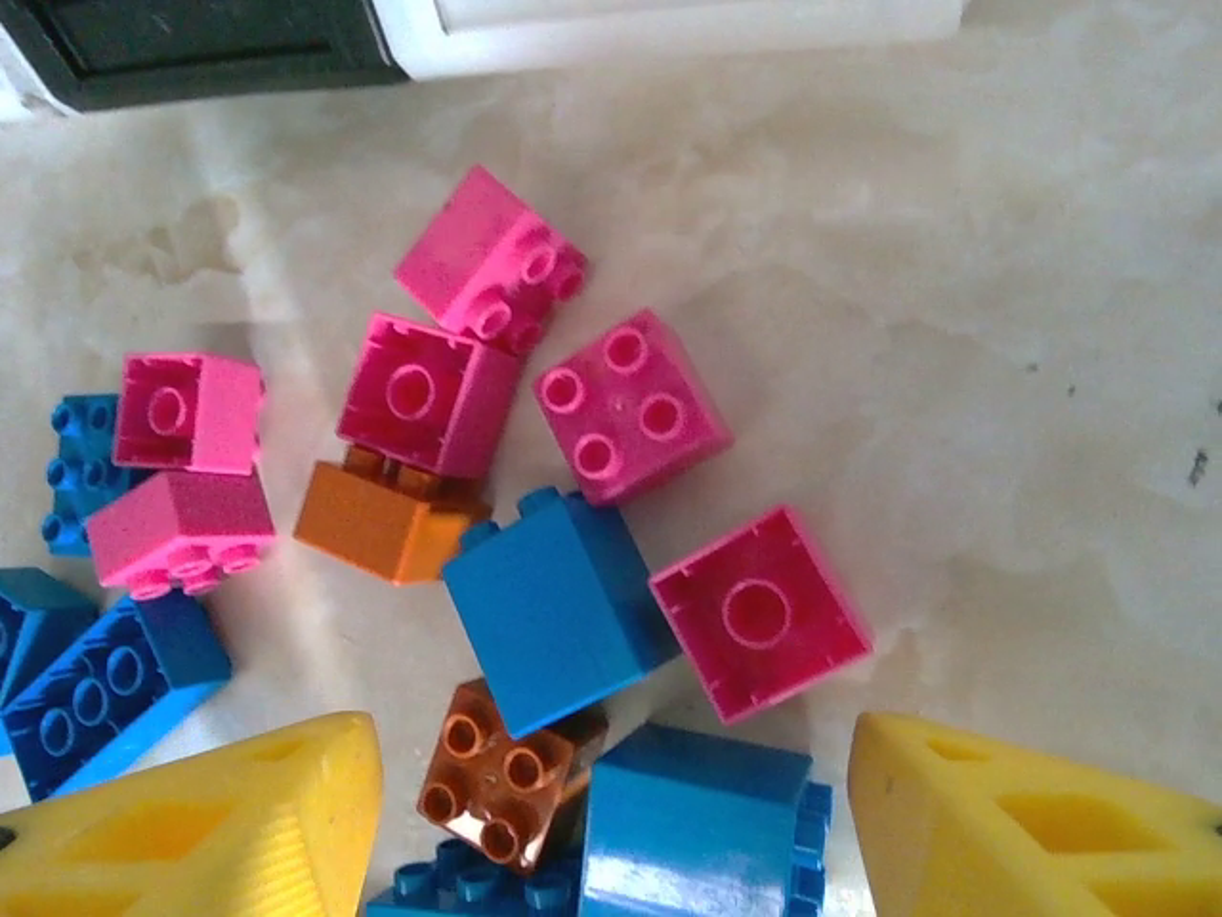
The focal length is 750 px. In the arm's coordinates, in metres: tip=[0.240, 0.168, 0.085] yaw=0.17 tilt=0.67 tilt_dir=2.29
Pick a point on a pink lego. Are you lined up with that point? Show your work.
Pink lego: at (757, 610)
Going straight down, the gripper lands at: (722, 679)
Error right in the picture: about 0.006 m
Error up in the picture: about 0.013 m
Picture right, in the arm's axes = (cos(yaw), sin(yaw)) = (cos(0.17), sin(0.17)) = (0.986, 0.169)
Picture up, in the arm's axes = (-sin(yaw), cos(yaw)) = (-0.169, 0.986)
Move = error right * picture right + error up * picture up = 0.006 * (0.986, 0.169) + 0.013 * (-0.169, 0.986) = (0.004, 0.014) m
Target = tip + move = (0.240, 0.168) + (0.004, 0.014) = (0.244, 0.182) m
Distance to move = sqrt(0.004^2 + 0.014^2) = 0.015 m
Lined up (within 0.02 m)? 0.015 < 0.02, so yes
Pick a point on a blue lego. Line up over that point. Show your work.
Blue lego: at (566, 625)
Going straight down, the gripper lands at: (722, 679)
Error right in the picture: about -0.029 m
Error up in the picture: about 0.010 m
Picture right, in the arm's axes = (cos(yaw), sin(yaw)) = (cos(0.17), sin(0.17)) = (0.986, 0.169)
Picture up, in the arm's axes = (-sin(yaw), cos(yaw)) = (-0.169, 0.986)
Move = error right * picture right + error up * picture up = -0.029 * (0.986, 0.169) + 0.010 * (-0.169, 0.986) = (-0.030, 0.005) m
Target = tip + move = (0.240, 0.168) + (-0.030, 0.005) = (0.210, 0.173) m
Distance to move = sqrt((-0.030)^2 + 0.005^2) = 0.030 m
Lined up before the move (within 0.02 m)? 0.030 >= 0.02, so no
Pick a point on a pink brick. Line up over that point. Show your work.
Pink brick: at (631, 411)
Going straight down, the gripper lands at: (722, 679)
Error right in the picture: about -0.019 m
Error up in the picture: about 0.053 m
Picture right, in the arm's axes = (cos(yaw), sin(yaw)) = (cos(0.17), sin(0.17)) = (0.986, 0.169)
Picture up, in the arm's axes = (-sin(yaw), cos(yaw)) = (-0.169, 0.986)
Move = error right * picture right + error up * picture up = -0.019 * (0.986, 0.169) + 0.053 * (-0.169, 0.986) = (-0.028, 0.049) m
Target = tip + move = (0.240, 0.168) + (-0.028, 0.049) = (0.212, 0.217) m
Distance to move = sqrt((-0.028)^2 + 0.049^2) = 0.056 m
Lined up before the move (within 0.02 m)? 0.056 >= 0.02, so no
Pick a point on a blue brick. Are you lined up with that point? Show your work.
Blue brick: at (149, 660)
Going straight down, the gripper lands at: (722, 679)
Error right in the picture: about -0.158 m
Error up in the picture: about -0.005 m, after correcting for the viewing angle (in raw pixels, the point is above the landing spot)
Picture right, in the arm's axes = (cos(yaw), sin(yaw)) = (cos(0.17), sin(0.17)) = (0.986, 0.169)
Picture up, in the arm's axes = (-sin(yaw), cos(yaw)) = (-0.169, 0.986)
Move = error right * picture right + error up * picture up = -0.158 * (0.986, 0.169) + (-0.005) * (-0.169, 0.986) = (-0.155, -0.032) m
Target = tip + move = (0.240, 0.168) + (-0.155, -0.032) = (0.085, 0.136) m
Distance to move = sqrt((-0.155)^2 + (-0.032)^2) = 0.158 m
Lined up (within 0.02 m)? 0.158 >= 0.02, so no
